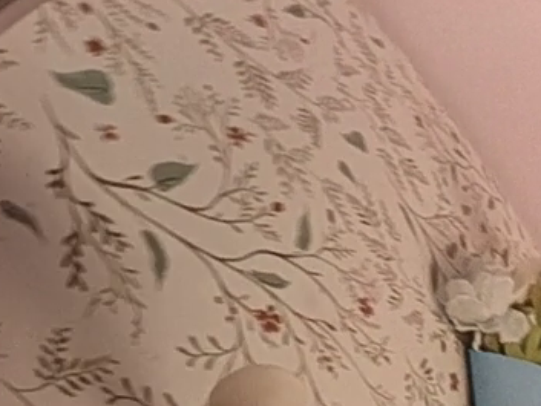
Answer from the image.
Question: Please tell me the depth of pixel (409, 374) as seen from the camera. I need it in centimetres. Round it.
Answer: It's about 35 centimetres away.

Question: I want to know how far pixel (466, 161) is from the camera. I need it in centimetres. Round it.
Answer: Roughly 58 centimetres from the viewpoint.

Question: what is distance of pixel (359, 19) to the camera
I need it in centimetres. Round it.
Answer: 50 centimetres.

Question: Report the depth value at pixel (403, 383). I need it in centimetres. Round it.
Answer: About 34 centimetres.

